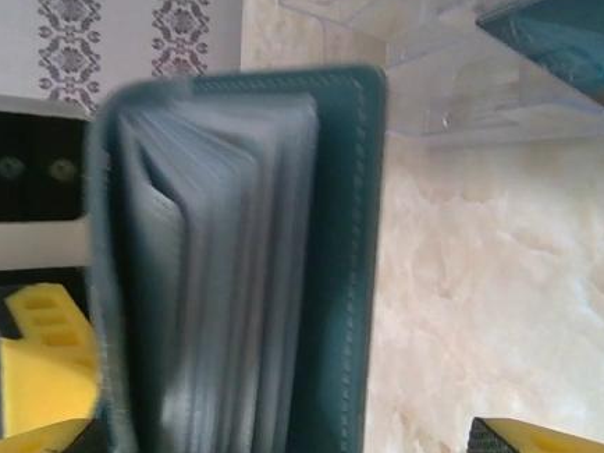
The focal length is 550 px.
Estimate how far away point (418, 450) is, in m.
0.263
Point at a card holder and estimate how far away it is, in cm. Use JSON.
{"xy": [333, 301], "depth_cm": 10.0}
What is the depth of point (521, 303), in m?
0.195
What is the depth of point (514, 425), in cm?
8.5
